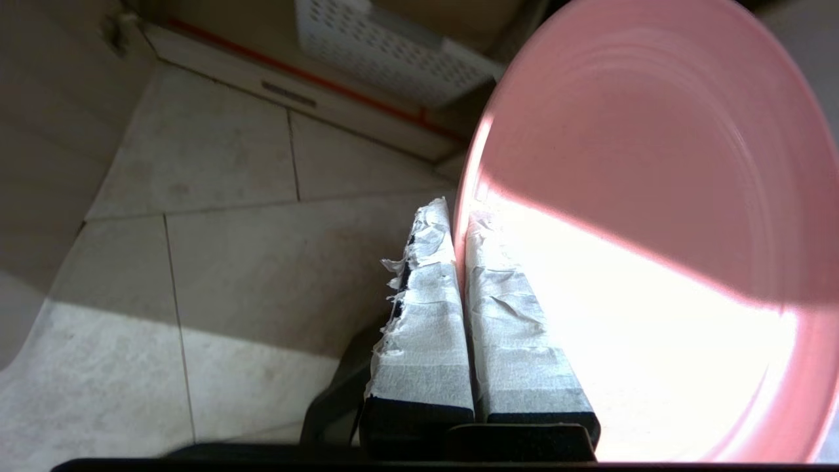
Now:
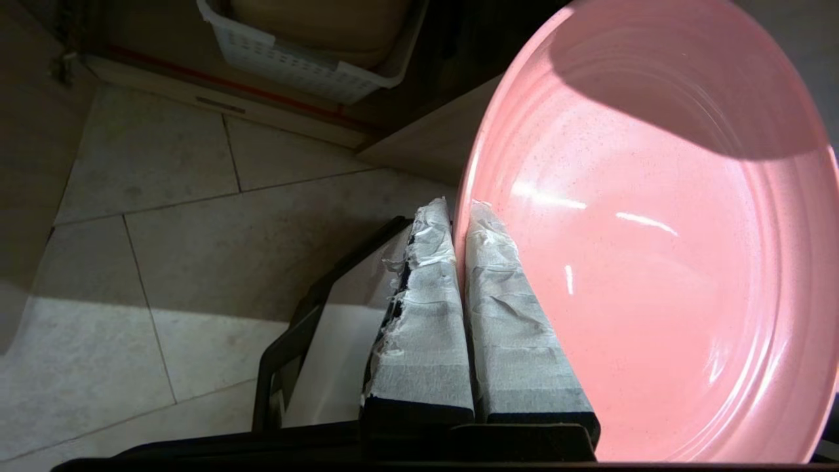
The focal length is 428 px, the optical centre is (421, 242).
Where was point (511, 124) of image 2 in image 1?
moved
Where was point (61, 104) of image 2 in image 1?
[111, 76]
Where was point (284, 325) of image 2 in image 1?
[334, 362]
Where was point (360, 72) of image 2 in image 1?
[468, 54]
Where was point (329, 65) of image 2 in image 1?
[430, 44]
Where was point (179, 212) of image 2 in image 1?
[228, 217]
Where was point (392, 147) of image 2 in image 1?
hidden
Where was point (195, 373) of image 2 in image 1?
[222, 410]
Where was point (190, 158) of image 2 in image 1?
[246, 157]
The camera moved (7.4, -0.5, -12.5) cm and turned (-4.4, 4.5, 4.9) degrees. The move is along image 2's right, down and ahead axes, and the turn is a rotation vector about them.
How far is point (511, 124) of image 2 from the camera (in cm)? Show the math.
Same point in image 1: it moved, so can't triangulate
Depth by eye: about 14.5 cm
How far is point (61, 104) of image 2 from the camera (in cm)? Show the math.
Same point in image 1: (111, 76)
Lens distortion: small
Without the rotation = (111, 76) rotated by (4.4, -4.5, -4.9) degrees = (29, 56)
Disparity in y = 56 - 104 = -48 px
Pixels from centre = 56 - 242 = -186 px
Depth = (focal length * move down - pixels from centre * move ahead) / disparity = (428 * (-0.5) - (-186) * (-12.5)) / (-48) = (-214 - 2325) / (-48) = -2539 / (-48) = 52.9 cm
